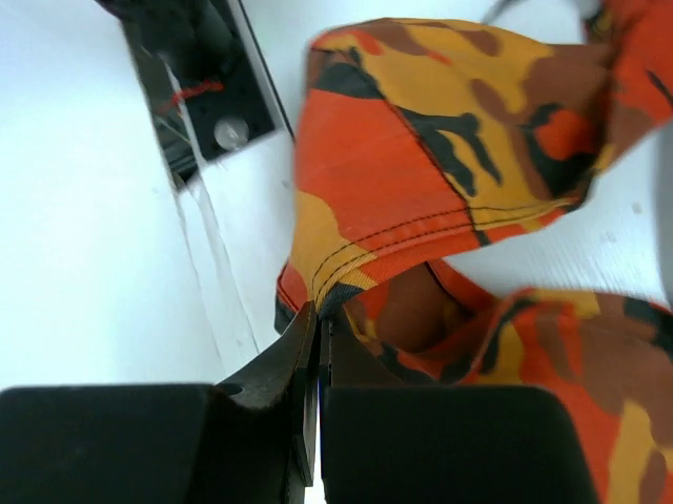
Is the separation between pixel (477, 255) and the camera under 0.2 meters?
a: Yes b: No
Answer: b
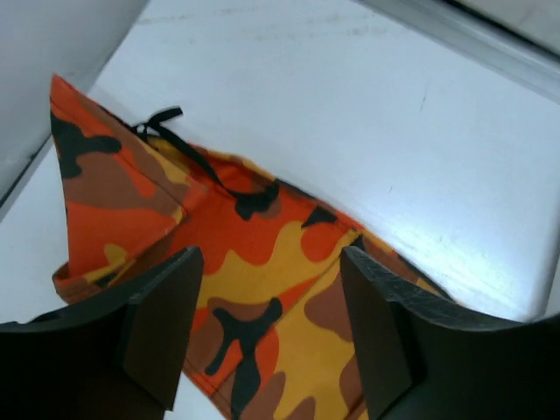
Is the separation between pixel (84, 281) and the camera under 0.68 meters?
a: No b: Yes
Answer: b
